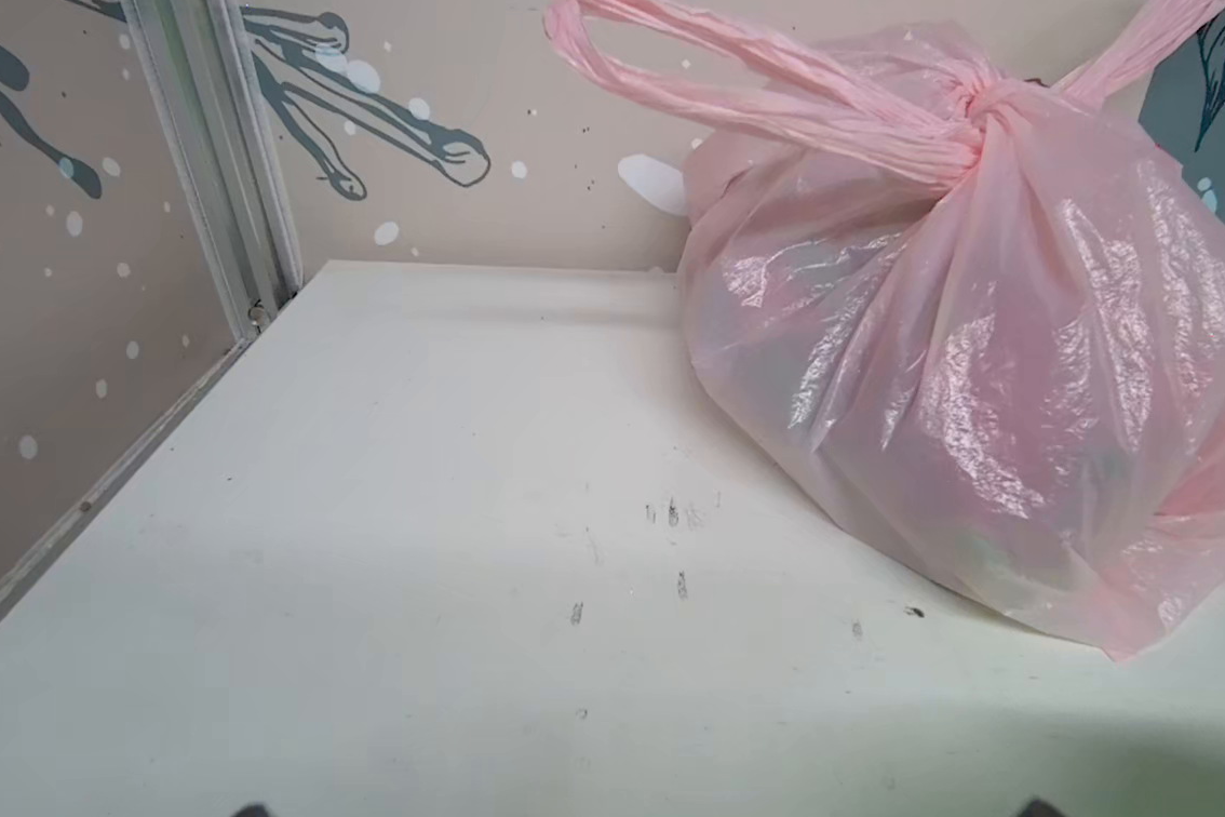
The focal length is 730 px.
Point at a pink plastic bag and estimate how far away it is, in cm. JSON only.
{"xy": [985, 331], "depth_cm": 22.9}
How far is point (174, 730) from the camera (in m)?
0.23
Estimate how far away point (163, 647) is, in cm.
24.8
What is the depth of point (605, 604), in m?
0.27
